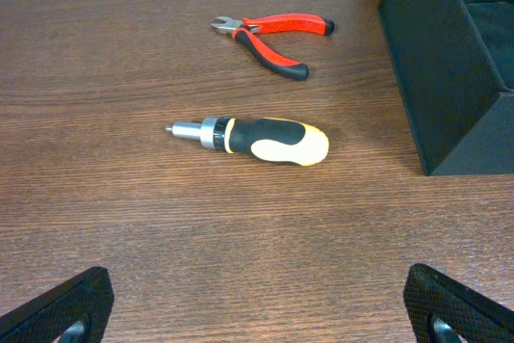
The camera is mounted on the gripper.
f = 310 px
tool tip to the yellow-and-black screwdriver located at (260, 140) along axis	4.6 in
